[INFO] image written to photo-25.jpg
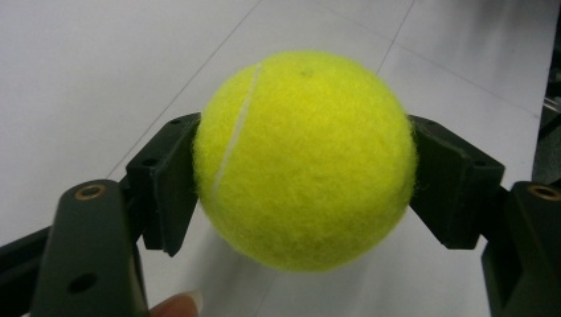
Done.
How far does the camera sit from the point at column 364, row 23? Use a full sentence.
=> The z-distance from the camera to the point at column 364, row 23 is 20.4 cm.
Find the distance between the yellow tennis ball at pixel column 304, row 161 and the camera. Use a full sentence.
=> The camera's distance to the yellow tennis ball at pixel column 304, row 161 comes out to 7.5 cm.
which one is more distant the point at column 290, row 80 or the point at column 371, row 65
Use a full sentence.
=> Given the point at column 290, row 80 and the point at column 371, row 65, the farther one from the lens is the point at column 371, row 65.
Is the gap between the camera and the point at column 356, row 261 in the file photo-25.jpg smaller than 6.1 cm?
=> no
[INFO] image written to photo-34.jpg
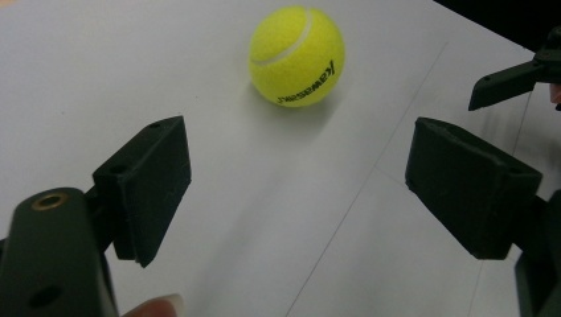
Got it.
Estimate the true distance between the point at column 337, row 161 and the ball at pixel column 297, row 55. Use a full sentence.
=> From the point at column 337, row 161 to the ball at pixel column 297, row 55 it is 8.0 cm.
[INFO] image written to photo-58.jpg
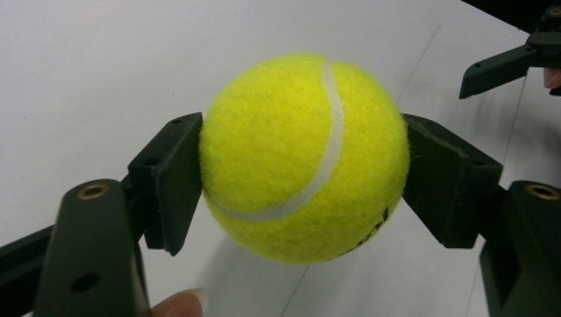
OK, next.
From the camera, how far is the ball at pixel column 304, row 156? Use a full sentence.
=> The depth at the ball at pixel column 304, row 156 is 7.7 cm.
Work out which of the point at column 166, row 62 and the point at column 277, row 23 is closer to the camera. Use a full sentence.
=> Depth-wise, of the point at column 166, row 62 and the point at column 277, row 23, the nearer is the point at column 166, row 62.
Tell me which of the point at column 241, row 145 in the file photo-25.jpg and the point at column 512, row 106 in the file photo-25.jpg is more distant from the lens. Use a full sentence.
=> In terms of distance to the camera, between the point at column 241, row 145 in the file photo-25.jpg and the point at column 512, row 106 in the file photo-25.jpg the larger belongs to the point at column 512, row 106 in the file photo-25.jpg.
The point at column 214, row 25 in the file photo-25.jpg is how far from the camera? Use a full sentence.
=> The point at column 214, row 25 in the file photo-25.jpg is at a depth of 18.3 cm.
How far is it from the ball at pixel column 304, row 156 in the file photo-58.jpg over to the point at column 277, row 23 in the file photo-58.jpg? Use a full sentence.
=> A straight line from the ball at pixel column 304, row 156 in the file photo-58.jpg to the point at column 277, row 23 in the file photo-58.jpg would be 20.6 cm long.
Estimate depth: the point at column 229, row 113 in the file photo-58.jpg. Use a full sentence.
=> The point at column 229, row 113 in the file photo-58.jpg lies at roughly 8.7 cm from the camera.
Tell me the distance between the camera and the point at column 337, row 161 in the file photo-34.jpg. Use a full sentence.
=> The photo places the point at column 337, row 161 in the file photo-34.jpg at a depth of 20.8 cm.
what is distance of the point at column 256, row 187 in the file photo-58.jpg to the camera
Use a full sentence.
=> The point at column 256, row 187 in the file photo-58.jpg lies at roughly 8.1 cm from the camera.
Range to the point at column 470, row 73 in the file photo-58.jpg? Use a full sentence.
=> From where the picture was taken, the point at column 470, row 73 in the file photo-58.jpg is about 18.2 cm away.
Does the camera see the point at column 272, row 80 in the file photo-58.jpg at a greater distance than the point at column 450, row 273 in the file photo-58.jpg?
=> no
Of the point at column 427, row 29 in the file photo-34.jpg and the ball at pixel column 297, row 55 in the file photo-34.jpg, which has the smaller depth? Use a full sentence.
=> For the point at column 427, row 29 in the file photo-34.jpg versus the ball at pixel column 297, row 55 in the file photo-34.jpg, closer to the camera is the ball at pixel column 297, row 55 in the file photo-34.jpg.
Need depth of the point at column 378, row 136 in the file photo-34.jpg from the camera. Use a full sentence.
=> The depth at the point at column 378, row 136 in the file photo-34.jpg is 22.6 cm.
